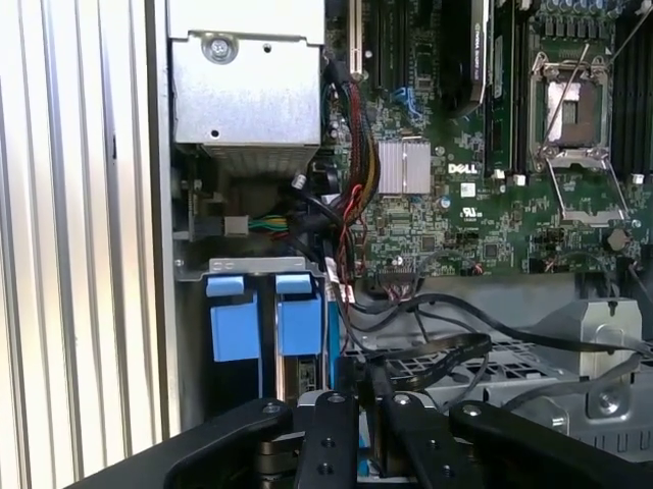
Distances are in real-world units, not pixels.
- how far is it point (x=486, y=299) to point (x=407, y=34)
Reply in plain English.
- The 3D distance between point (x=486, y=299) and point (x=407, y=34) comes to 24.0 cm.
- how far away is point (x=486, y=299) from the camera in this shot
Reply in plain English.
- Seen from the camera, point (x=486, y=299) lies at a depth of 37.1 cm.
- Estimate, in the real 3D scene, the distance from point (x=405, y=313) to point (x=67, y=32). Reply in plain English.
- Measured in 3D, the distance from point (x=405, y=313) to point (x=67, y=32) is 35.3 cm.
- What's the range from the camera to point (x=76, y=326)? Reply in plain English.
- Point (x=76, y=326) sits 32.1 cm from the camera.
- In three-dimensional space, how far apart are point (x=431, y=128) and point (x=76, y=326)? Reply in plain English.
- The distance of point (x=431, y=128) from point (x=76, y=326) is about 33.1 cm.
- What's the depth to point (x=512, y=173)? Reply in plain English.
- Point (x=512, y=173) sits 34.1 cm from the camera.
